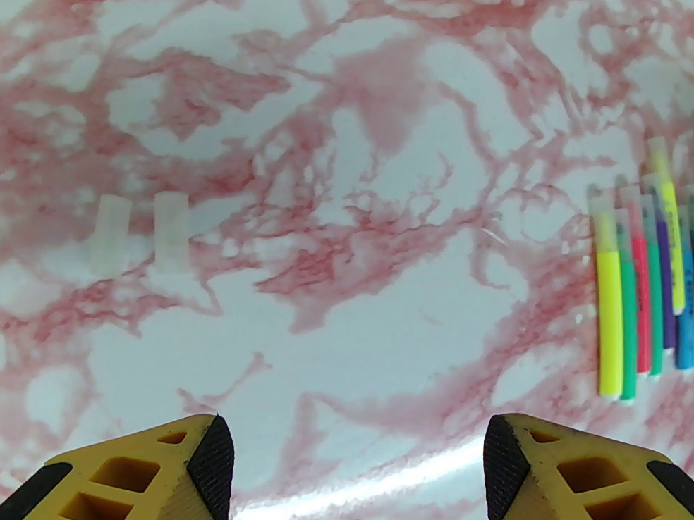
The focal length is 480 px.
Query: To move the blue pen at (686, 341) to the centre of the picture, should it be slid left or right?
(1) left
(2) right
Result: 1
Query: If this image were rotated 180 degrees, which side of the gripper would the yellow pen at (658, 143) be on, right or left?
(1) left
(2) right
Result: 1
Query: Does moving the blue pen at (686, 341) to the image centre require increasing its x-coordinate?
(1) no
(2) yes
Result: 1
